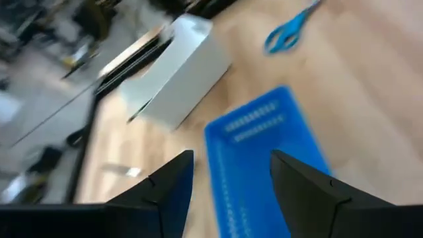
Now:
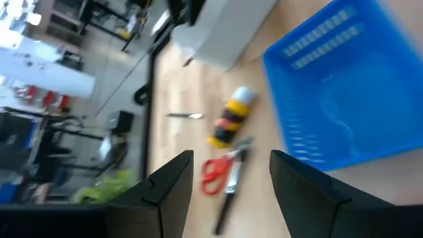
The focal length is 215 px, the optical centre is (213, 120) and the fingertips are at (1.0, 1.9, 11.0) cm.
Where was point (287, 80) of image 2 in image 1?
[225, 151]
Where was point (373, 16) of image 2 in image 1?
[292, 114]
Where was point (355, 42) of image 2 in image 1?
[281, 127]
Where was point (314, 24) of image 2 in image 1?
[251, 109]
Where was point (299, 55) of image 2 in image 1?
[236, 131]
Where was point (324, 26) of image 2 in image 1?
[258, 112]
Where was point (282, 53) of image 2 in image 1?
[222, 128]
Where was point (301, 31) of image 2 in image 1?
[239, 113]
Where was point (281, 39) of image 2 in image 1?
[223, 116]
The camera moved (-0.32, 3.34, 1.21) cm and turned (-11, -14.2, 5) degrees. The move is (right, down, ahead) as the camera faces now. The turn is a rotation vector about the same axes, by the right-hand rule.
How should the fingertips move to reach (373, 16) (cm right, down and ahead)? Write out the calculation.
Same point in image 1: (292, 114)
Lens distortion: small
Corrected for the turn = (292, 114) rotated by (11, 14.2, -5) degrees = (361, 57)
Shift in y = 57 − 16 = 41 px
Pixels from centre = 57 − 120 = -63 px
Depth = (focal length × move down − pixels from centre × move ahead) / shift = (215 × 3.34 − (-63) × 1.21) / 41 = (718.1 − (-76.23)) / 41 = 794.33 / 41 = 19.4 cm
Right of the camera ≈ 14.7 cm
Down from the camera ≈ -9.5 cm
Offset = (right, down, depth) − fingertips = (14.7, -9.5, 19.4) − (1.0, 1.9, 11.0) = (13.7, -11.4, 8.4) cm
Would the fingertips close on that exact spot? no
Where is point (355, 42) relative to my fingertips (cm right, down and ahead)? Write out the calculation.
Same point in image 1: (281, 127)
Lens distortion: small
Corrected for the turn = (281, 127) rotated by (11, 14.2, -5) degrees = (346, 74)
Shift in y = 74 − 42 = 32 px
Pixels from centre = 74 − 120 = -46 px
Depth = (focal length × move down − pixels from centre × move ahead) / shift = (215 × 3.34 − (-46) × 1.21) / 32 = (718.1 − (-55.66)) / 32 = 773.76 / 32 = 24.2 cm
Right of the camera ≈ 16.2 cm
Down from the camera ≈ -9.0 cm
Offset = (right, down, depth) − fingertips = (16.2, -9.0, 24.2) − (1.0, 1.9, 11.0) = (15.2, -10.9, 13.2) cm
Would the fingertips close on that exact spot? no
